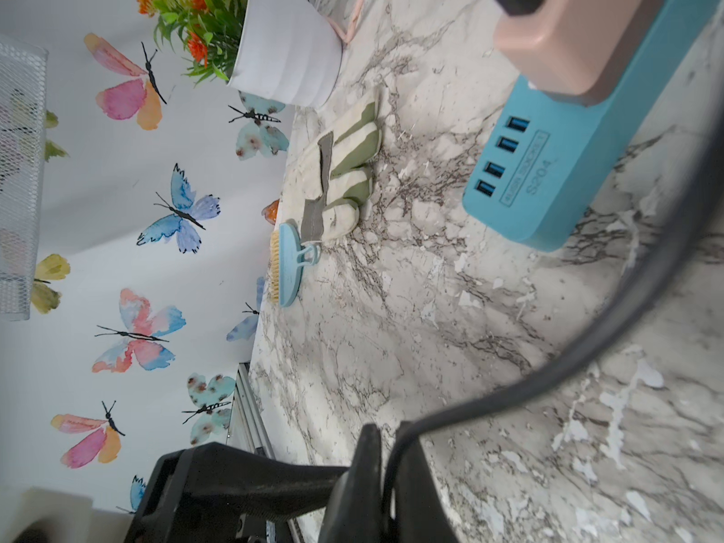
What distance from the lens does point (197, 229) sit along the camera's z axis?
568mm

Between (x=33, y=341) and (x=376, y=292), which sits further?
(x=33, y=341)

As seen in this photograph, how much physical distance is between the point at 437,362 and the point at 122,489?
2.415 feet

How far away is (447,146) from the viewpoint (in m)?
0.221

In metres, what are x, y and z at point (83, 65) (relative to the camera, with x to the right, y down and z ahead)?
(-0.387, -0.268, 0.447)

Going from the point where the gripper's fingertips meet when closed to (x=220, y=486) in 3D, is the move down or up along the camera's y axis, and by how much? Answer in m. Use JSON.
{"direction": "down", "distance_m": 0.031}

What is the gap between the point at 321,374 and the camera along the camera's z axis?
0.355 meters

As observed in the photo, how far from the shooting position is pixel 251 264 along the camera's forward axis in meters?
0.628

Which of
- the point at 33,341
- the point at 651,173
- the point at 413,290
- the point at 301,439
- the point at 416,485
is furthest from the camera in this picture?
the point at 33,341

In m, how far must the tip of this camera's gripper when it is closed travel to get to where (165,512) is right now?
0.102

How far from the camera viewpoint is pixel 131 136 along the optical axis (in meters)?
0.492

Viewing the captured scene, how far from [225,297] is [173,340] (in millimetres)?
113

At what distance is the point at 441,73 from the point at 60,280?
61.3 cm

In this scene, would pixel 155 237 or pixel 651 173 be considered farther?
pixel 155 237

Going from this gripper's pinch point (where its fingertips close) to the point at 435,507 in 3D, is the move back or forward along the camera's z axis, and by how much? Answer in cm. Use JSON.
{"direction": "back", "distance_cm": 2.8}

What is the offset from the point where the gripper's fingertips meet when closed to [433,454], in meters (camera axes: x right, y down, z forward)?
(0.043, 0.067, 0.112)

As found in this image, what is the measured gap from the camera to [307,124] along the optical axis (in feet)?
1.540

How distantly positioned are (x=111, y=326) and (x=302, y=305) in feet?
1.217

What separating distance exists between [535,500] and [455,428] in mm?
54

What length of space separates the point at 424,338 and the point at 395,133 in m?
0.173

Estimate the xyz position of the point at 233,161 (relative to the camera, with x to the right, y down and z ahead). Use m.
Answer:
(-0.231, -0.187, 0.566)

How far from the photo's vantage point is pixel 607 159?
0.126 metres

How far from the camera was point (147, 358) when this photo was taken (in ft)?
1.914

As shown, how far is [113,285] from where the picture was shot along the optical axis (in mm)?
533

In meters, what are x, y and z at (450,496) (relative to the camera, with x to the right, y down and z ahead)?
(0.058, 0.134, 0.192)

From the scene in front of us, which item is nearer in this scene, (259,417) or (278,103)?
(259,417)

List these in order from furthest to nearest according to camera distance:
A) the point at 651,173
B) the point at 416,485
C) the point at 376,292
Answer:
the point at 376,292
the point at 651,173
the point at 416,485
